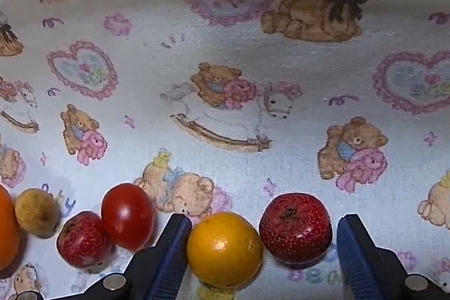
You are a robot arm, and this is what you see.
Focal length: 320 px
1. Width of the dark red fruit located at column 294, row 227 please. (Unit: mm) Format: JSON
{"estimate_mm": 26}
2. Camera-to-small brown fruit located at column 36, row 208 range? (Unit: mm) Format: JSON
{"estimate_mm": 121}
3. Looking at this photo, what's the depth of the dark red fruit located at column 294, row 227? (Unit: mm) Format: JSON
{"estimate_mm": 109}
